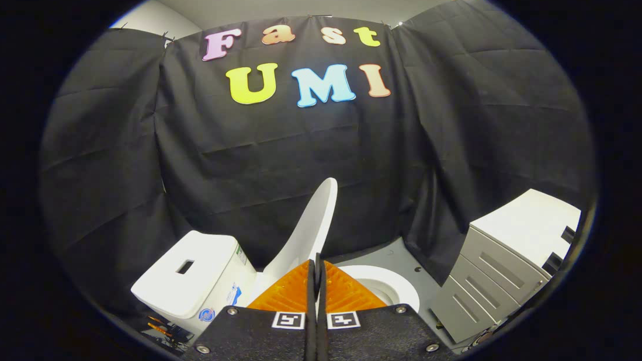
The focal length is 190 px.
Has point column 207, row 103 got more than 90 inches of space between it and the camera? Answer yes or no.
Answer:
No.
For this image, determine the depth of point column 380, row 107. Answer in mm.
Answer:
1157 millimeters.
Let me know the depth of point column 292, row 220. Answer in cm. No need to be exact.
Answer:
114 centimeters.
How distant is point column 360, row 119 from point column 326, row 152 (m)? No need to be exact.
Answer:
0.34 meters.
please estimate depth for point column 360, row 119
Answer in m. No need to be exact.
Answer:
1.15 meters.
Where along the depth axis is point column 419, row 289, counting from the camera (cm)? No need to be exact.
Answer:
80 centimeters.
